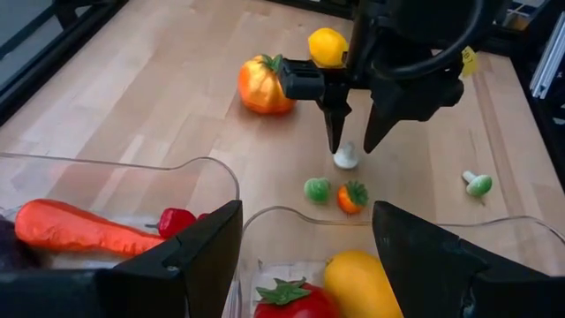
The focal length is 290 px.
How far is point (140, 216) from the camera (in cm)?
29.1
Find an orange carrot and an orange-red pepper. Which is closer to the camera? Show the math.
Orange carrot: at (79, 224), depth ≈ 24.8 cm
Orange-red pepper: at (264, 86), depth ≈ 34.4 cm
Compare the depths: 24.8 < 34.4
Closer: orange carrot
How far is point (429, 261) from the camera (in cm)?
7.2
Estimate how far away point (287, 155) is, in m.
0.353
